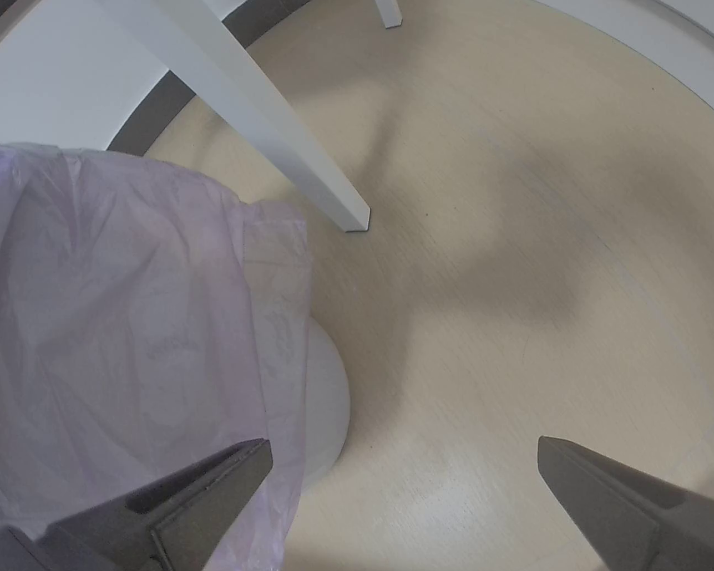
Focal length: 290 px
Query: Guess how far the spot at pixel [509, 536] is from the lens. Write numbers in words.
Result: Six inches
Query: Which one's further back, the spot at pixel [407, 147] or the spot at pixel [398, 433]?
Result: The spot at pixel [407, 147]
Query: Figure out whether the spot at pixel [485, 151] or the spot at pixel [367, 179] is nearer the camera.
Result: The spot at pixel [485, 151]
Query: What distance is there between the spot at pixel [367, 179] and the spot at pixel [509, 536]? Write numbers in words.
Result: Fourteen inches
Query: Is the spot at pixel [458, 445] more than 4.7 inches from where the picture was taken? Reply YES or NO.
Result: YES
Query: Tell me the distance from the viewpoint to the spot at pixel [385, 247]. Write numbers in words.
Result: Ten inches
